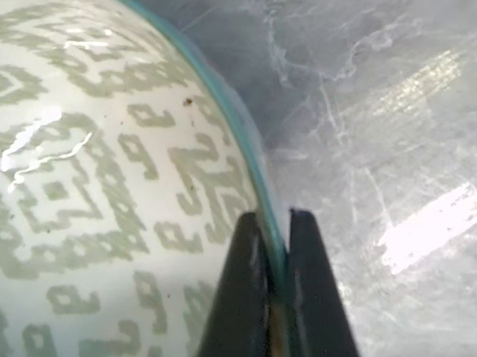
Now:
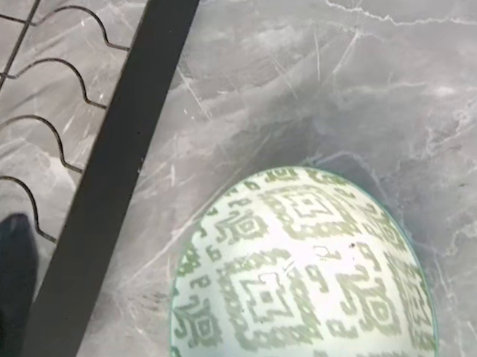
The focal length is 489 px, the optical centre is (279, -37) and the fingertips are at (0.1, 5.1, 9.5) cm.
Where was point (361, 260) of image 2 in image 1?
[204, 127]
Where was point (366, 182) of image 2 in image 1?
out of view
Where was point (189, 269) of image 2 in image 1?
out of view
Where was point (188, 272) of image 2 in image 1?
out of view
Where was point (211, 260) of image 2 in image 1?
out of view
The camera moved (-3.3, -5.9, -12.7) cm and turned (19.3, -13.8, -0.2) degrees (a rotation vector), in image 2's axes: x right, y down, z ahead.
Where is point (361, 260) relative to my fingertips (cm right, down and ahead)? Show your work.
In image 1: (204, 127)
Lens distortion: small, but non-square pixels can throw off triangulation
Depth ≈ 23.0 cm
Right of the camera ≈ 3.9 cm
Down from the camera ≈ 13.1 cm
From the fingertips = (right, down, depth) − fingertips = (3.9, 13.1, 23.0) − (0.1, 5.1, 9.5) = (3.8, 8.0, 13.5) cm
Is that point where the fingertips would close? no
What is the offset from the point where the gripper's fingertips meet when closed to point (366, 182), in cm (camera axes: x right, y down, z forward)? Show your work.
In image 1: out of view, so can't triangulate
Depth ≈ 27.8 cm
Right of the camera ≈ 5.0 cm
Down from the camera ≈ 11.7 cm
From the fingertips = (right, down, depth) − fingertips = (5.0, 11.7, 27.8) − (0.1, 5.1, 9.5) = (4.9, 6.6, 18.3) cm
Is that point where the fingertips would close? no
